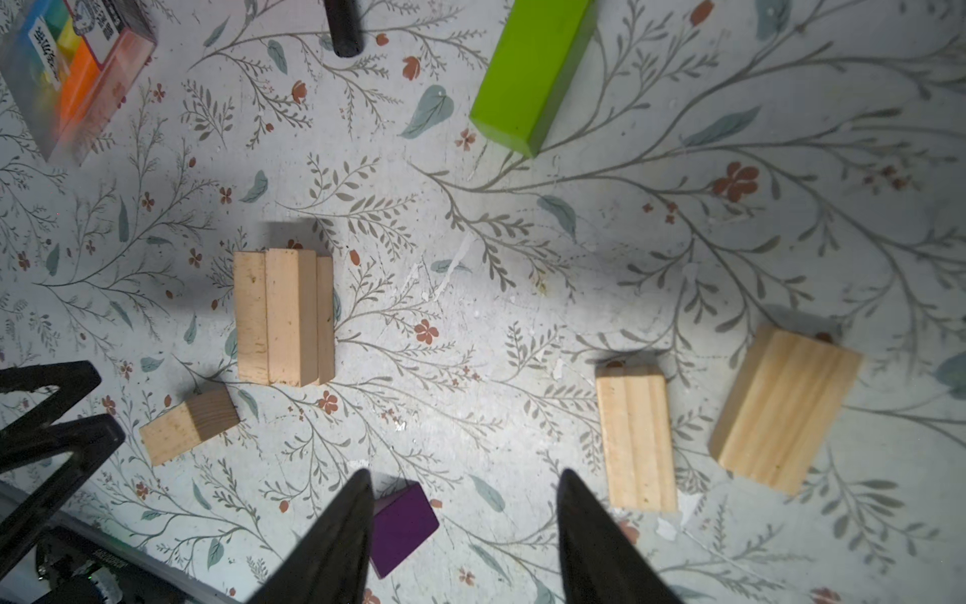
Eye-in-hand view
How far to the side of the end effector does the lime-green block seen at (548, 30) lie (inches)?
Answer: Right by 1.4 in
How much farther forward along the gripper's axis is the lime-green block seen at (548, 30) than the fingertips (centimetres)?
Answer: 10.5 cm
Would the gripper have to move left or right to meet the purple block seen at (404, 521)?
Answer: Left
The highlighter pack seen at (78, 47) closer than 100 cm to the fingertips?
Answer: Yes
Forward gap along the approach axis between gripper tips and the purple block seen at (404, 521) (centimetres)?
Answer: 6.3 cm
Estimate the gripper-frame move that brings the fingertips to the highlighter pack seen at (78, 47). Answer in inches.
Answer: Left by 11.0 in, up by 5.1 in, forward by 9.4 in
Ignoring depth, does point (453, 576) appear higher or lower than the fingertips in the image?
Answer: Lower
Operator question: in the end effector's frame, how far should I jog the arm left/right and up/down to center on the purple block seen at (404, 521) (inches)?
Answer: Left by 1.4 in, down by 4.6 in
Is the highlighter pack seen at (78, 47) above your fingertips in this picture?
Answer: Yes
